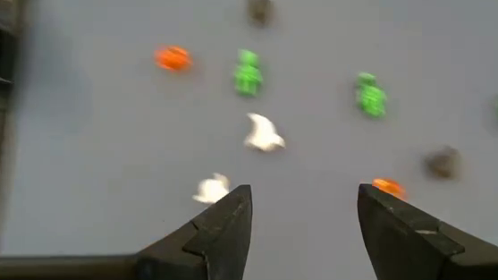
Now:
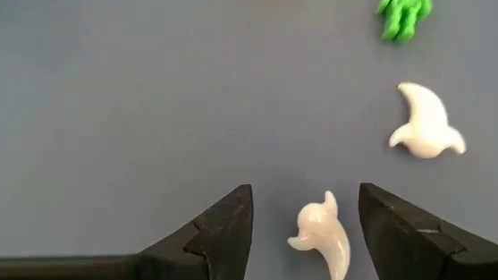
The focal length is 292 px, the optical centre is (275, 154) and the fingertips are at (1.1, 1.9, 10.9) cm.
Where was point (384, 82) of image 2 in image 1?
[241, 115]
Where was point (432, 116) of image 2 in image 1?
[263, 129]
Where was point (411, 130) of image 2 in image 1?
[254, 136]
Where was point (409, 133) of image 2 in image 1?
[253, 138]
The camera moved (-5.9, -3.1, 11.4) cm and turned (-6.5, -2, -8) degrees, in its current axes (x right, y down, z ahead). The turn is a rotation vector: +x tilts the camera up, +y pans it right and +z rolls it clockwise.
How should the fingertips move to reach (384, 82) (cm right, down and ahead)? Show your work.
Same point in image 1: (241, 115)
Lens distortion: small
Without the rotation = (241, 115) rotated by (6.5, 2, 8) degrees = (259, 77)
Disparity in x = 259 - 384 = -125 px
Pixels from centre = 259 - 275 = -16 px
Depth = (focal length * move right - pixels from centre * move ahead) / disparity = (292 * (-5.9) - (-16) * 11.4) / (-125) = (-1722.8 - (-182.4)) / (-125) = -1540.4 / (-125) = 12.3 cm
Right of the camera = (x - centre x) * depth / focal length = (384 - 275) * 12.3 / 292 = 4.6 cm
Down from the camera = (y - centre y) * depth / focal length = (82 - 154) * 12.3 / 292 = -3.0 cm
Offset = (right, down, depth) - fingertips = (4.6, -3.0, 12.3) - (1.1, 1.9, 10.9) = (3.5, -4.9, 1.4) cm
If I closed now, would that point be between the fingertips? no
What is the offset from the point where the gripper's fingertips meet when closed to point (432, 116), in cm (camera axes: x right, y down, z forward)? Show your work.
Same point in image 1: (263, 129)
Lens distortion: small
Without the rotation = (263, 129) rotated by (6.5, 2, 8) degrees = (279, 95)
Disparity in x = 279 - 432 = -153 px
Pixels from centre = 279 - 275 = 4 px
Depth = (focal length * move right - pixels from centre * move ahead) / disparity = (292 * (-5.9) - 4 * 11.4) / (-153) = (-1722.8 - 45.6) / (-153) = -1768.4 / (-153) = 11.6 cm
Right of the camera = (x - centre x) * depth / focal length = (432 - 275) * 11.6 / 292 = 6.2 cm
Down from the camera = (y - centre y) * depth / focal length = (116 - 154) * 11.6 / 292 = -1.5 cm
Offset = (right, down, depth) - fingertips = (6.2, -1.5, 11.6) - (1.1, 1.9, 10.9) = (5.1, -3.4, 0.7) cm
If I closed now, would that point be between the fingertips? no
